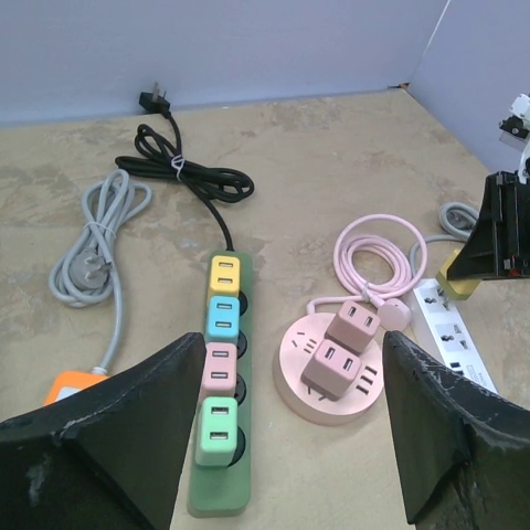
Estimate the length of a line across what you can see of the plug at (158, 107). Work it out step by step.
Physical size ≈ 4.1 cm
Opposite edges: (148, 92), (164, 116)
Apparent size = √((164 − 148)² + (116 − 92)²) = 29 px
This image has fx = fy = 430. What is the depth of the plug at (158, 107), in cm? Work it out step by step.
Depth = focal length × physical size / apparent size = 430 × 4.1 / 29 = 60.8 cm
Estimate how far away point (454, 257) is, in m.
0.481
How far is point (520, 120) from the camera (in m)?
0.401
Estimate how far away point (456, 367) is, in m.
0.455
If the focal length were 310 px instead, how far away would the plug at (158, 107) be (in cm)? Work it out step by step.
Depth = focal length × physical size / apparent size = 310 × 4.1 / 29 = 43.8 cm
